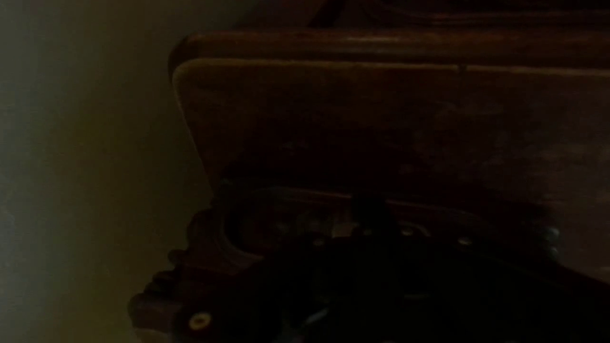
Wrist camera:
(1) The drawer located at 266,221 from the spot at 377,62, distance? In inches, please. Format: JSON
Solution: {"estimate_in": 4.6}
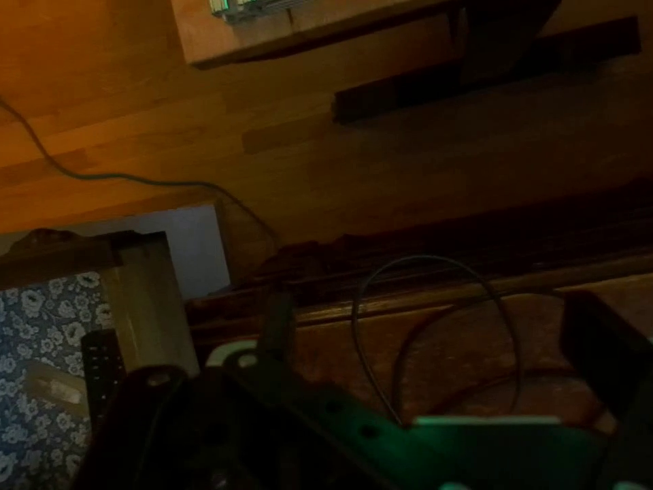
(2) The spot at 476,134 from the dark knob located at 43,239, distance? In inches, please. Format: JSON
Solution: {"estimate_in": 37.9}
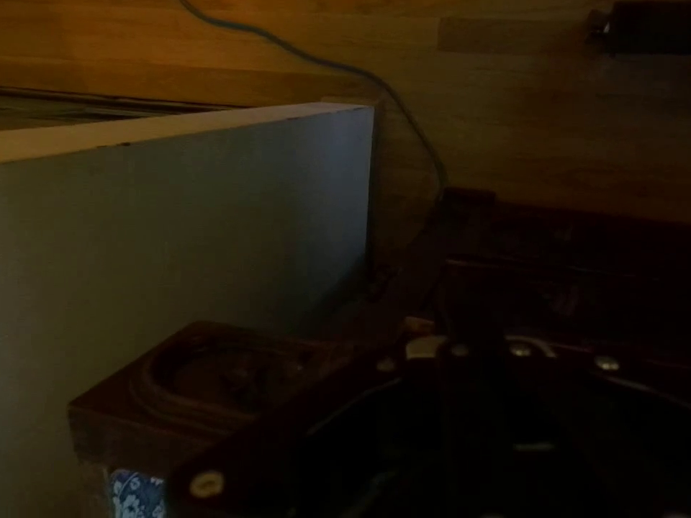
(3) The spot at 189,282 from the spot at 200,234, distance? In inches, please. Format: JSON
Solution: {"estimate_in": 1.9}
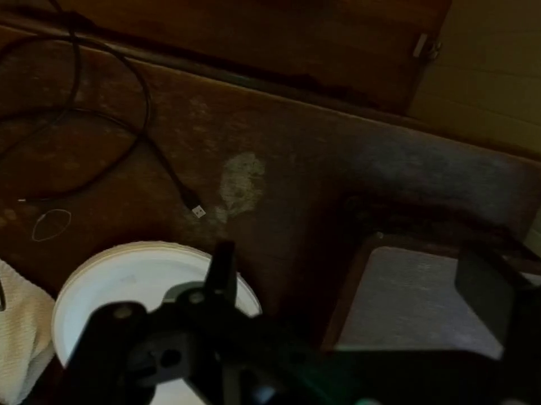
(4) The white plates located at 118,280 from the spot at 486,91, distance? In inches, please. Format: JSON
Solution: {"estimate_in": 37.7}
